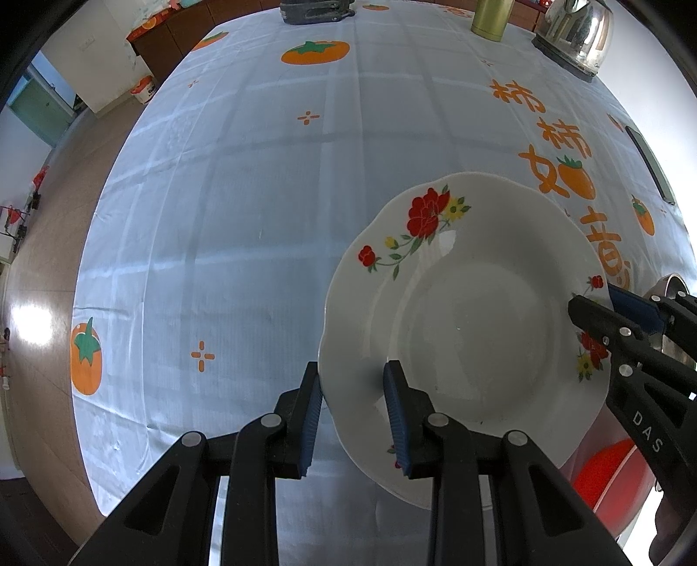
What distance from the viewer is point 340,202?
180 millimetres

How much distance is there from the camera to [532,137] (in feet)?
0.62

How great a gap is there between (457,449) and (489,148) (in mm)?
235

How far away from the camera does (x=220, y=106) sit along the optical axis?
0.709 ft

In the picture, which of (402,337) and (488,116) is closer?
(402,337)

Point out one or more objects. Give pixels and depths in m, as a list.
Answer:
- plate (474,322): 0.137 m
- table (261,196): 0.185 m

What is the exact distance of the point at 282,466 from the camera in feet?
0.21

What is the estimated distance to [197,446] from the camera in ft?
0.20

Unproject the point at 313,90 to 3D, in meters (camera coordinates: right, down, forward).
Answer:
(-0.039, -0.213, 0.209)

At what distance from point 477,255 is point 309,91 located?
0.23m

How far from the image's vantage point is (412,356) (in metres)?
0.14

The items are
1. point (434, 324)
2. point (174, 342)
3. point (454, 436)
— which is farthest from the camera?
point (174, 342)

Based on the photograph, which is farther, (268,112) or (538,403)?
(268,112)

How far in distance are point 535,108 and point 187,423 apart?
1.541 feet

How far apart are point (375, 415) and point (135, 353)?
0.650 feet

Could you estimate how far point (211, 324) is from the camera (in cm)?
16.7

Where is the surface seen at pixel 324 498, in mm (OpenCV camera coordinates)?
(-18, 132, 141)

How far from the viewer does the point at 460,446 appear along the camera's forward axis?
62 mm
